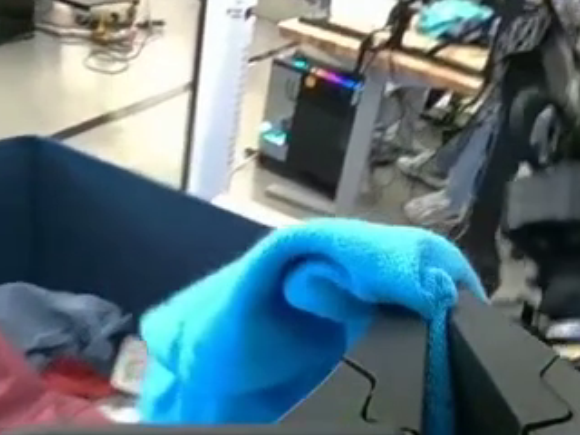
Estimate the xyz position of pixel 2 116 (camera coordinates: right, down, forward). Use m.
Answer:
(-1.275, -0.454, 2.809)

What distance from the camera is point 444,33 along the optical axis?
2.281 meters

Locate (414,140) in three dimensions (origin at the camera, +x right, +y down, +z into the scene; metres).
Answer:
(0.662, -0.408, 3.051)

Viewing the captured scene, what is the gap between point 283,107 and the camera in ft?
8.714

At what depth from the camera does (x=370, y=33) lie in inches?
82.64

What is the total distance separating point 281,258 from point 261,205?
7.975ft

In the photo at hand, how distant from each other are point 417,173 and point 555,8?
2.381m

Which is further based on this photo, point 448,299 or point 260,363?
point 260,363

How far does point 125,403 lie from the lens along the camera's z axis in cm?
49.5

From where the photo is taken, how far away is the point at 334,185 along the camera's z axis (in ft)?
8.575

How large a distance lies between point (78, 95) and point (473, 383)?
331.3 cm

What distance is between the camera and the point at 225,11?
5.753ft

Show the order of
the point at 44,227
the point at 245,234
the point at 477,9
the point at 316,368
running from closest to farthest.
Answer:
the point at 316,368
the point at 245,234
the point at 44,227
the point at 477,9

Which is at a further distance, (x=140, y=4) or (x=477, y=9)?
(x=140, y=4)

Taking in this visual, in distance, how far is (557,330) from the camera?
0.296 m

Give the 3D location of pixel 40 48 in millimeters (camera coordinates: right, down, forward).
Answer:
(-1424, -983, 3582)

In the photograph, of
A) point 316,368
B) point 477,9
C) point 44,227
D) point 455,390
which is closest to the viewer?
point 455,390

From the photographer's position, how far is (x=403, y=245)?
0.094m

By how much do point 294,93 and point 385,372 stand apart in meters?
2.574

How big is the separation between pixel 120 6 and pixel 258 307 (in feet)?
14.217

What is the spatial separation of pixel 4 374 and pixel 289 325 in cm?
34.9

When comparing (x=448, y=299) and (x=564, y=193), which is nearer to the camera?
(x=448, y=299)

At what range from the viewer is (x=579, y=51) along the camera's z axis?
470mm
